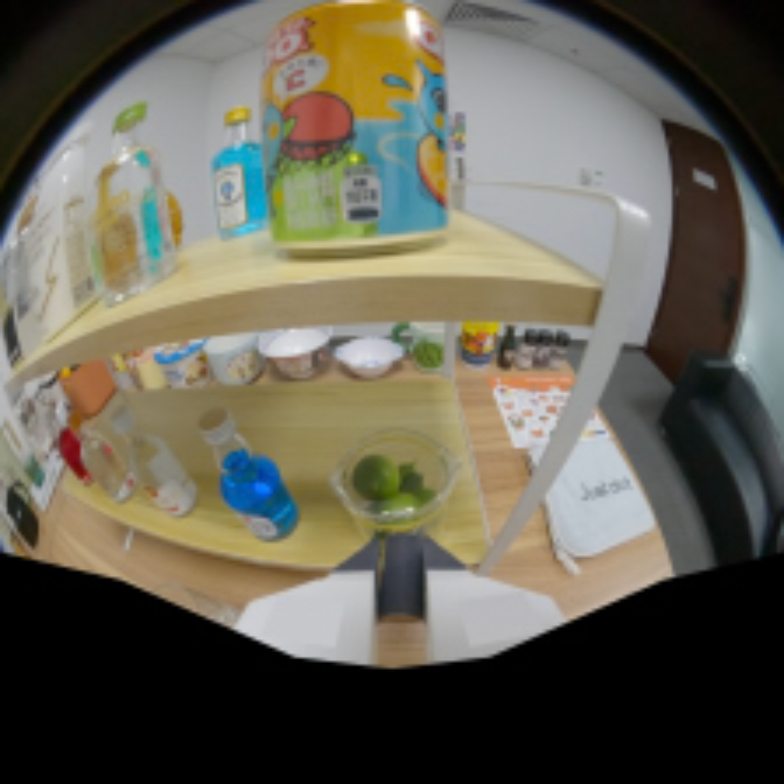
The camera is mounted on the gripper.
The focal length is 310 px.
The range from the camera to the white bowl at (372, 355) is 23.6 in.
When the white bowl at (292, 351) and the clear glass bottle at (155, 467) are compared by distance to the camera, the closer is the clear glass bottle.
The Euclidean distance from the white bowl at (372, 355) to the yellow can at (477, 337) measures 8.1 in.
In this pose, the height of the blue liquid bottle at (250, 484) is 3.8 in.
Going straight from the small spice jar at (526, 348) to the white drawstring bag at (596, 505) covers 13.6 in.
